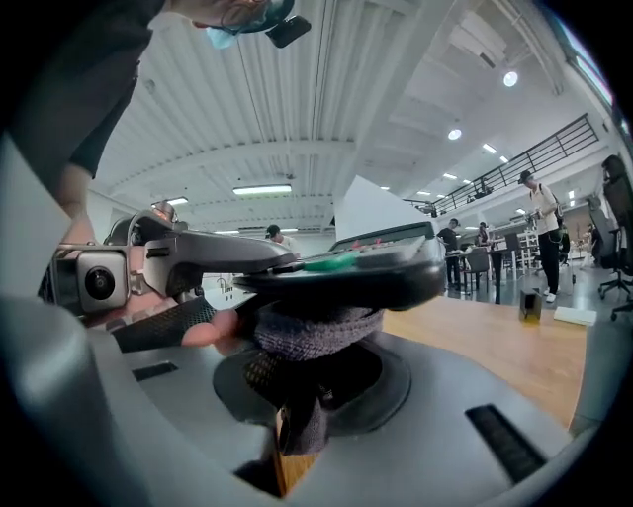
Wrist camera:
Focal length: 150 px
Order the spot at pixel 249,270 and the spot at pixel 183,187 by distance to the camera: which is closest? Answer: spot at pixel 249,270
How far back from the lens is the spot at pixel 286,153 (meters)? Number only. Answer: 2.03
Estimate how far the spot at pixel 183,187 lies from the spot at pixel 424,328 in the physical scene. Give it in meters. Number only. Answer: 4.40
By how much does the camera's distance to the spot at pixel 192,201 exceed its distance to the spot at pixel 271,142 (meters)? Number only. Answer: 1.31
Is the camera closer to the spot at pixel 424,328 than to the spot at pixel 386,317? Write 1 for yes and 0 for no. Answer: 1
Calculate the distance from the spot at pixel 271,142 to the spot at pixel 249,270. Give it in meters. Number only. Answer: 2.53
